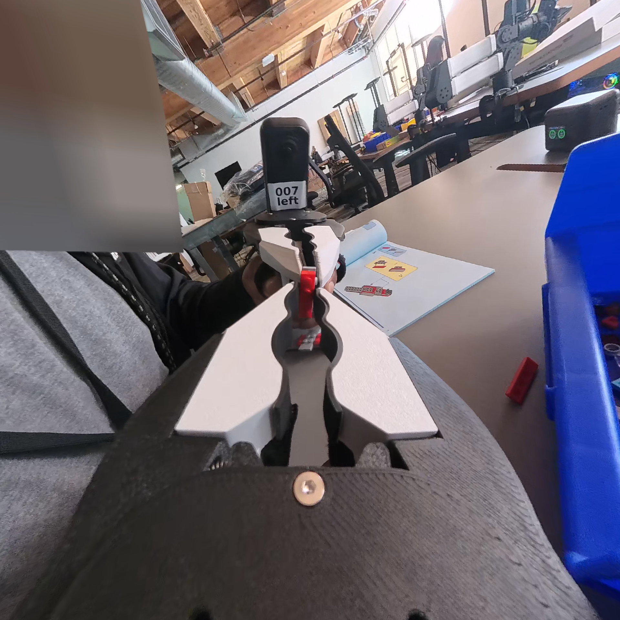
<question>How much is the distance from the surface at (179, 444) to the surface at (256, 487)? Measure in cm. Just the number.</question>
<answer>2.3</answer>
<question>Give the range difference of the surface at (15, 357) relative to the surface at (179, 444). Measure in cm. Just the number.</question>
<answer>10.6</answer>
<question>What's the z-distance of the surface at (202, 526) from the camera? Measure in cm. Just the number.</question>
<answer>4.5</answer>
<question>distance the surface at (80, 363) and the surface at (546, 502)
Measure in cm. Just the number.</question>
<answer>30.0</answer>
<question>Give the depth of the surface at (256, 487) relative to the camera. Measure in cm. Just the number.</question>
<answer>5.1</answer>
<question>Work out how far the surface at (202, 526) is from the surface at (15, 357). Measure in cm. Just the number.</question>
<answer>21.0</answer>
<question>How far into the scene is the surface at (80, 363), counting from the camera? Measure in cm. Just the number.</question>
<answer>20.0</answer>
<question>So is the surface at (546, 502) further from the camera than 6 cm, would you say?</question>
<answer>yes</answer>
